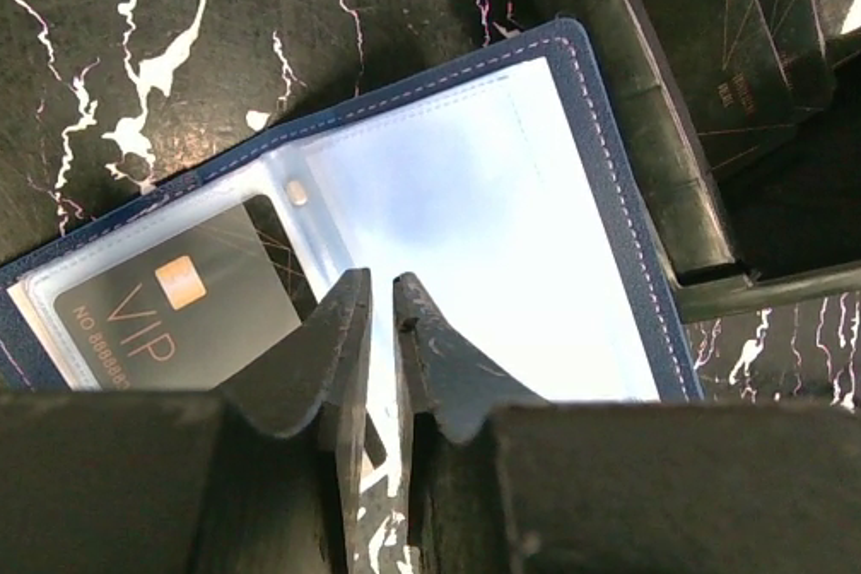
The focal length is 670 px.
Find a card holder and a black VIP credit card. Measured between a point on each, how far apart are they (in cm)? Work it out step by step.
Card holder: at (475, 176), depth: about 15.5 cm
Black VIP credit card: at (187, 313), depth: about 15.6 cm
Gap across the image: about 7.5 cm
Depth gap = 15.6 - 15.5 = 0.1 cm
Straight-line distance = sqrt(gap across the image^2 + depth gap^2) = sqrt(7.5^2 + 0.1^2) = 7.5 cm
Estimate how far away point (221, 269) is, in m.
0.159
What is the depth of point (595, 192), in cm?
15.0
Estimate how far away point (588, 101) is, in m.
0.143
